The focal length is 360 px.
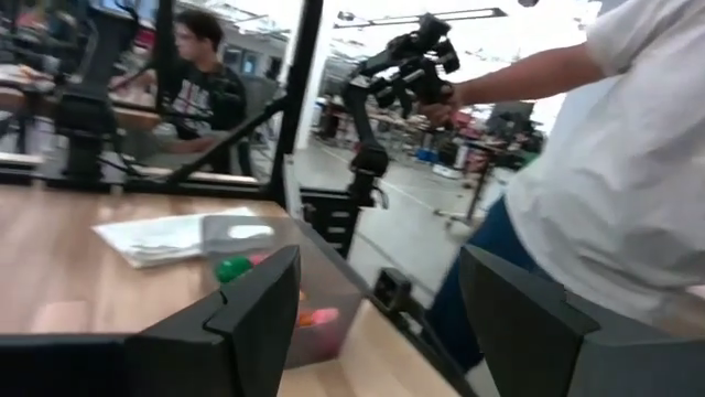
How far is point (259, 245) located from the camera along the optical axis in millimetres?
495

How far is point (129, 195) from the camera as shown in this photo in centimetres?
65.0

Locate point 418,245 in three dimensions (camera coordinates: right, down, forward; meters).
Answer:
(0.616, 0.422, 3.478)

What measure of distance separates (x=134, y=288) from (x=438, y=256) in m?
3.123

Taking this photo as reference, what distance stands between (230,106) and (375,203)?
47.74 inches

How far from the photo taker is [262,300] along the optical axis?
0.072 meters

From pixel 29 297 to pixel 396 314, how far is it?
398mm

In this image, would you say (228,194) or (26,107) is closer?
(228,194)

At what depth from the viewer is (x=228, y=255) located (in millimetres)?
472

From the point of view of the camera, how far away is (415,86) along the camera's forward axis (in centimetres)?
79.8

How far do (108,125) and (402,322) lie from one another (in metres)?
0.584

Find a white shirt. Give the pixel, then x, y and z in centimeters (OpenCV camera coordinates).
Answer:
(628, 165), at (40.2, -5.3, 51.8)

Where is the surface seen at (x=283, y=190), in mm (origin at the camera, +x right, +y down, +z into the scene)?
(-161, -26, 810)

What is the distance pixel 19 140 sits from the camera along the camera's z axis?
7.539 feet

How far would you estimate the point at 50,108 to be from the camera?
1.383 meters

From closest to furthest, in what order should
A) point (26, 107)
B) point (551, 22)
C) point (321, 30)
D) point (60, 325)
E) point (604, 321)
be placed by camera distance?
point (604, 321) < point (60, 325) < point (321, 30) < point (26, 107) < point (551, 22)

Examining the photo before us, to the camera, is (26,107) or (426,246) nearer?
(26,107)

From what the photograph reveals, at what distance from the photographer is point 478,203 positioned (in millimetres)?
4288
